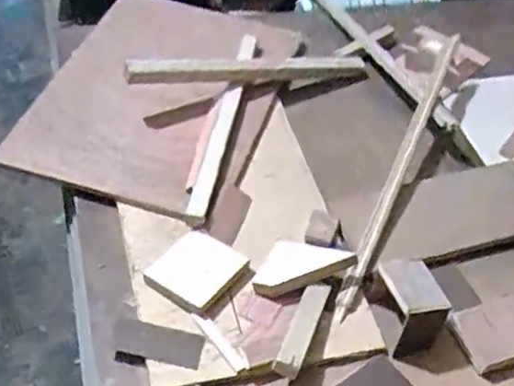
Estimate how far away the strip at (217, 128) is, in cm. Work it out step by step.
Edge pixels: (246, 34), (191, 217)
Physical size ≈ 21.4 cm
Size in the image = √((246 - 191)² + (217 - 34)²) = 191 px
Focal length ≈ 670 px
Depth = focal length × physical size / size in the image = 670 × 21.4 / 191 = 75.1 cm
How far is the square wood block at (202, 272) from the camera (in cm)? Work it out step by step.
Edge pixels: (167, 298), (223, 242)
Physical size ≈ 7.4 cm
Size in the image = √((223 - 167)² + (298 - 242)²) = 79 px
Depth = focal length × physical size / size in the image = 670 × 7.4 / 79 = 62.8 cm
